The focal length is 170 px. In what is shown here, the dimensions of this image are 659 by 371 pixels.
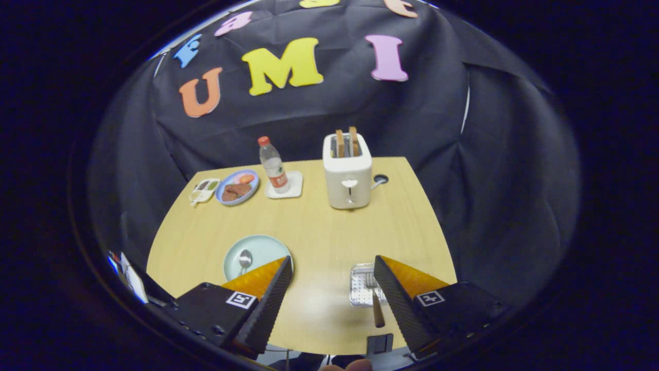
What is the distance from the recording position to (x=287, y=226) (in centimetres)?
45.8

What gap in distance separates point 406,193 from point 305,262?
404mm

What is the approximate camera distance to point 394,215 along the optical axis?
46.0cm

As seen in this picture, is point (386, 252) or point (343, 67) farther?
point (343, 67)

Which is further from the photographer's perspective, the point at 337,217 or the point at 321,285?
the point at 337,217

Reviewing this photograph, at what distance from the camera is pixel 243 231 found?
445 mm

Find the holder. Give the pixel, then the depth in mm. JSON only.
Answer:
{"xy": [362, 285], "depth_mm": 279}

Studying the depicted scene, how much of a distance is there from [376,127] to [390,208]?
444 millimetres

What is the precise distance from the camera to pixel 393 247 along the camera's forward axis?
1.235ft

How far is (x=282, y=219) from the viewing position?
0.482 metres

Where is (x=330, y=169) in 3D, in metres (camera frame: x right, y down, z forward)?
(-0.008, -0.053, 0.385)

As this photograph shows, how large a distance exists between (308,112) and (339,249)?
2.064 feet

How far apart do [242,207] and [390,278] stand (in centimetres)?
56.5

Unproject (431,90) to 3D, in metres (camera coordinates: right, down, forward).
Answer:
(0.420, -0.489, 0.491)

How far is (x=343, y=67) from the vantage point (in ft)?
1.627

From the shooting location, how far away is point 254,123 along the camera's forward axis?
67.0 centimetres

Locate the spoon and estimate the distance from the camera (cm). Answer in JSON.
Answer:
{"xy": [243, 260], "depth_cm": 35.1}

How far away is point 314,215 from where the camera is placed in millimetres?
485

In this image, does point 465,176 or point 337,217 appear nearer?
point 337,217
